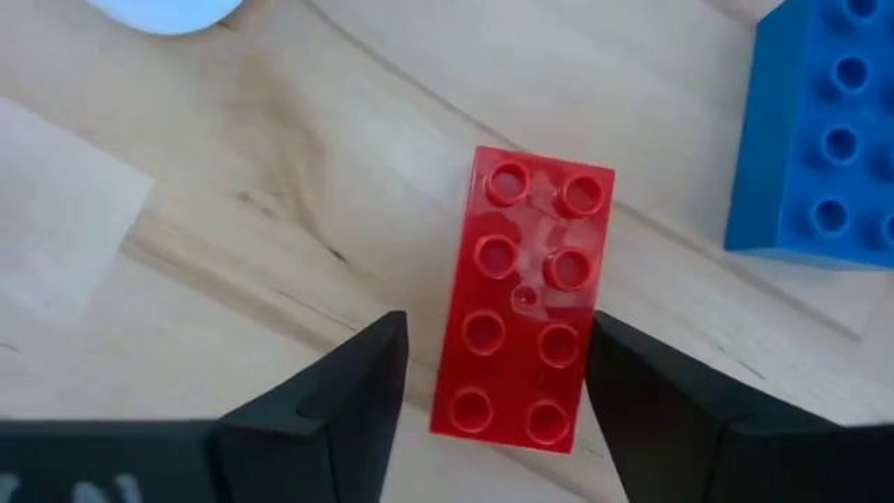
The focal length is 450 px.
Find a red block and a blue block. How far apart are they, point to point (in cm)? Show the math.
Red block: at (527, 320), depth ≈ 9.7 cm
Blue block: at (827, 133), depth ≈ 9.9 cm
Gap across the image ≈ 7.8 cm
Depth gap = 9.9 - 9.7 = 0.2 cm
Straight-line distance = √(gap across the image² + depth gap²) = √(7.8² + 0.2²) = 7.8 cm
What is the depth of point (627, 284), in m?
0.12
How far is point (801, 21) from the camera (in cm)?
10.6
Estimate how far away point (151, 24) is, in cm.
11.3
